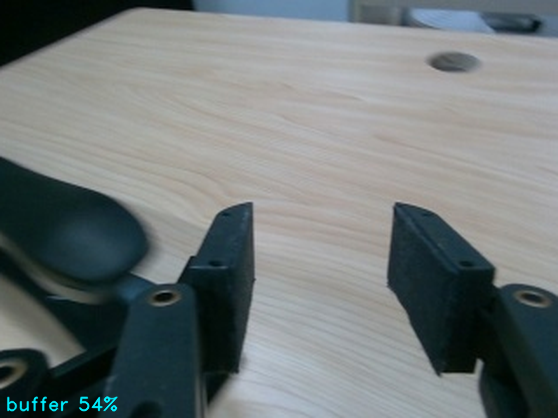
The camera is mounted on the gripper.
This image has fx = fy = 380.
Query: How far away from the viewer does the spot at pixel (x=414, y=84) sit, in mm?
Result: ~357 mm.
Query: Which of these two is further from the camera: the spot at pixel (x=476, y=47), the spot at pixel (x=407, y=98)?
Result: The spot at pixel (x=476, y=47).
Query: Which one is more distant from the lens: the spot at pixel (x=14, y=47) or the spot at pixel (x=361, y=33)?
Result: The spot at pixel (x=14, y=47).
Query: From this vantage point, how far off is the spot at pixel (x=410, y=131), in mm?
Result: ~304 mm.
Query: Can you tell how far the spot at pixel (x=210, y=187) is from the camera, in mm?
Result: ~284 mm.
